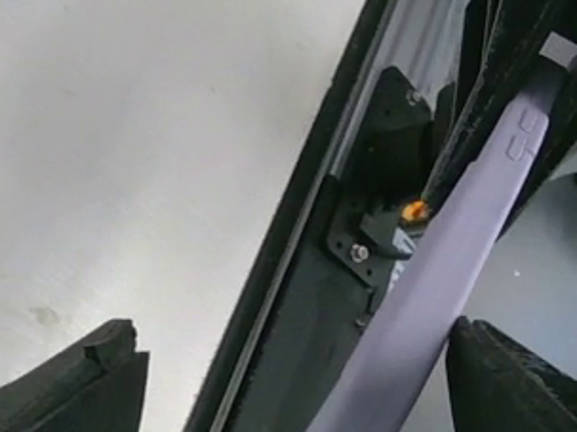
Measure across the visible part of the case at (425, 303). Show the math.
True span ≈ 1.3 cm
Opposite edges: (395, 285), (454, 321)
Span in the image = √((454 - 395)² + (321 - 285)²) = 69 px
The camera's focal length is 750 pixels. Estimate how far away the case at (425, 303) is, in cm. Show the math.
Depth = focal length × true span / span in the image = 750 × 1.3 / 69 = 14.1 cm
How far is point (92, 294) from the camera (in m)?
0.431
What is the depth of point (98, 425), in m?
0.114
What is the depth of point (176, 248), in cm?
47.8
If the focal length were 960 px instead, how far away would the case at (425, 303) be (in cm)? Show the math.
Depth = focal length × true span / span in the image = 960 × 1.3 / 69 = 18.1 cm
